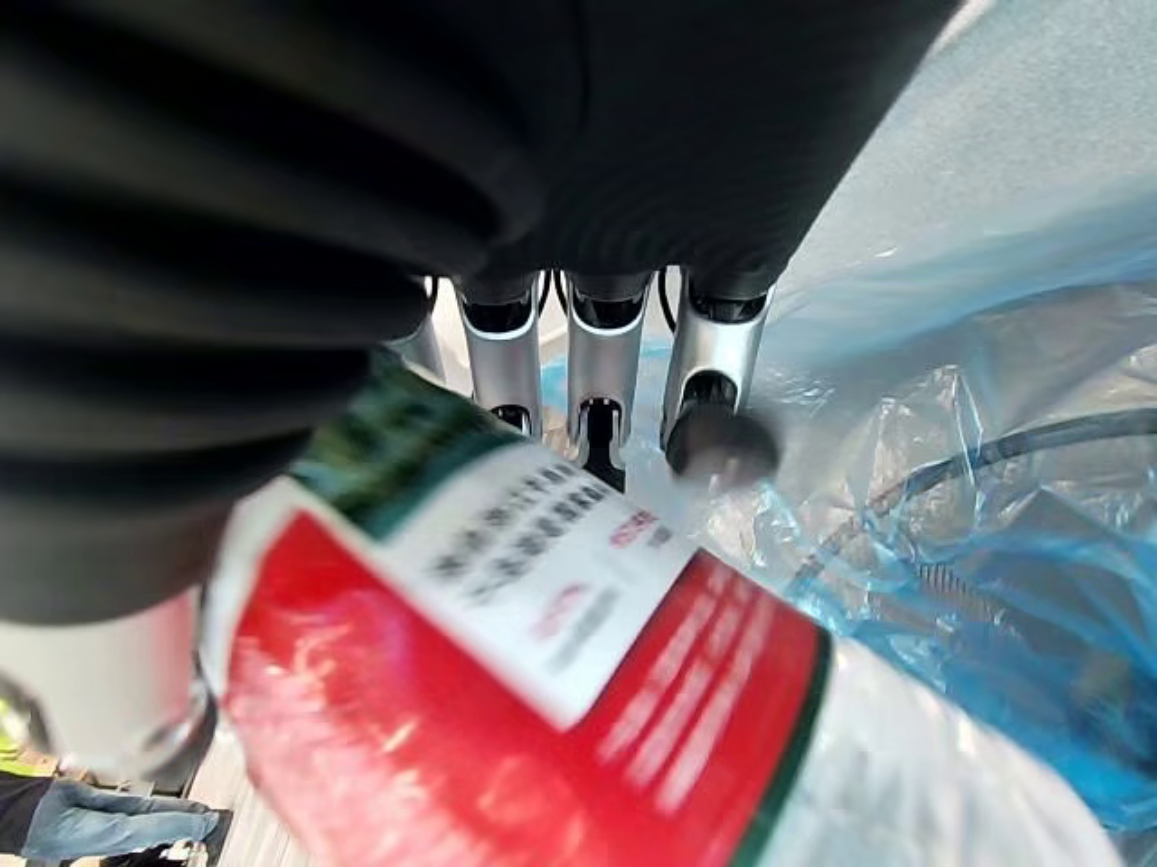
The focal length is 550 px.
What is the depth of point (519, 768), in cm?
6.6
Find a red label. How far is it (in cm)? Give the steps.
Pixel: (387, 745)
Opposite edges: (230, 681), (790, 734)
Size in pixels = sqrt((790 - 230)**2 + (734 - 681)**2) = 563 px
Real size ~ 7.4 cm
Depth = focal length * real size / size in pixels = 550 * 7.4 / 563 = 7.2 cm
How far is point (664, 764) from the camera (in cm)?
6.6
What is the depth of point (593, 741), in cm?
6.6
